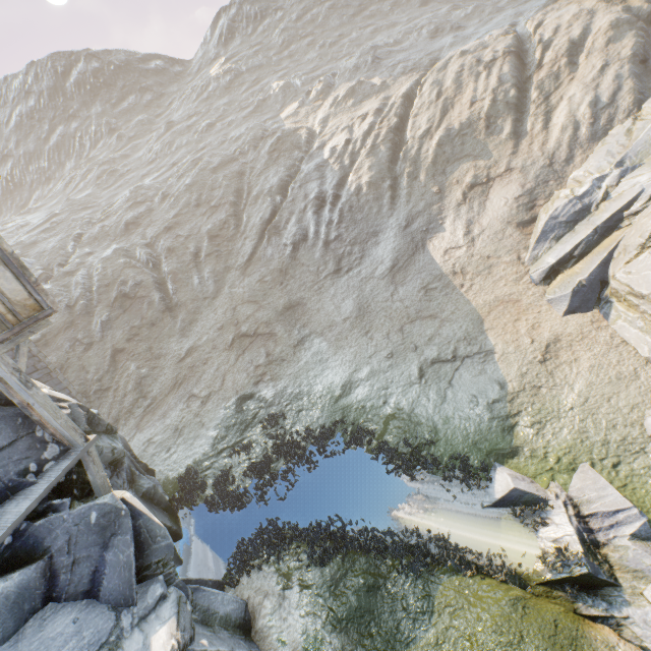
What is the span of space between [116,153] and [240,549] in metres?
79.0

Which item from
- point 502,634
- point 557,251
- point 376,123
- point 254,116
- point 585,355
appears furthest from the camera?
point 254,116

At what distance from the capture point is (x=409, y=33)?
4928cm

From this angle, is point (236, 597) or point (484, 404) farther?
point (484, 404)

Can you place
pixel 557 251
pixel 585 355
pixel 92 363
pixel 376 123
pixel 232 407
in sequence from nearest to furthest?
1. pixel 585 355
2. pixel 557 251
3. pixel 232 407
4. pixel 92 363
5. pixel 376 123

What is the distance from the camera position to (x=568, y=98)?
20.4m

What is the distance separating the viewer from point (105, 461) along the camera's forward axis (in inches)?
460

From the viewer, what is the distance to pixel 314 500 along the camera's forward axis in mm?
12344

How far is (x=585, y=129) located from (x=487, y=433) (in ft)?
62.3

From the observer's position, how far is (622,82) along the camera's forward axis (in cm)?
1855

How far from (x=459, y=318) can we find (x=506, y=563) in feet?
34.0

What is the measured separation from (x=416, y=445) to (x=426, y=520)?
2.77m

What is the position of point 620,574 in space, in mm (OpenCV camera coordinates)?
(6841, 5757, 7535)

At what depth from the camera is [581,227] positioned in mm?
15125

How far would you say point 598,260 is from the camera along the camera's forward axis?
13.7 m

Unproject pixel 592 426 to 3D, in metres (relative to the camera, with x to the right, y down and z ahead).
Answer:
(8.47, 3.21, 10.33)

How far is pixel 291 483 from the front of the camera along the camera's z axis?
1308 cm

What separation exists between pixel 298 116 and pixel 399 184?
25.9 m

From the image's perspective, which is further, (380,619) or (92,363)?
(92,363)

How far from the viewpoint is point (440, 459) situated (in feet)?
38.3

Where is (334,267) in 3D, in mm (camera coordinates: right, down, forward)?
(625, -4225, 23516)

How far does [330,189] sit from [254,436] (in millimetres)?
21708

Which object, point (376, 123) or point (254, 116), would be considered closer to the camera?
point (376, 123)
